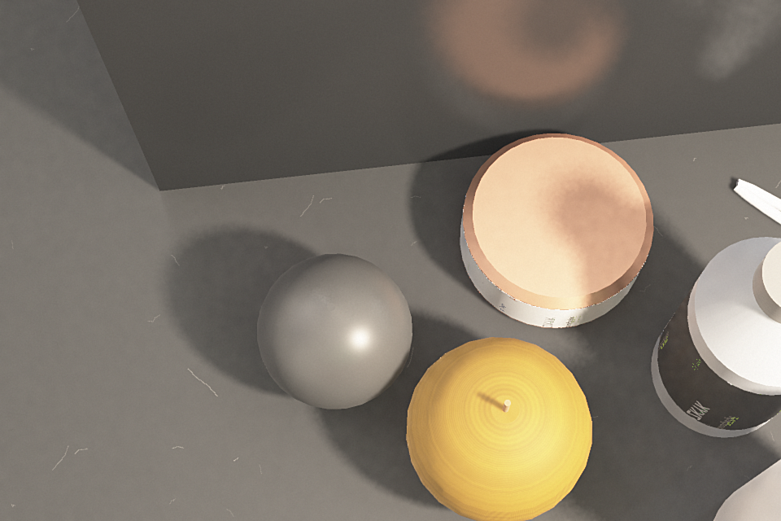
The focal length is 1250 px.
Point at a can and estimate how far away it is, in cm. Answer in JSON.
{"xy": [555, 229], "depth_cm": 55.3}
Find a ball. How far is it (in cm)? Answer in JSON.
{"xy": [334, 331], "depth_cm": 50.5}
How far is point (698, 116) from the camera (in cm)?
59.1
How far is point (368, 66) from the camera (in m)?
0.510
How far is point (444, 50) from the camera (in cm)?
50.5
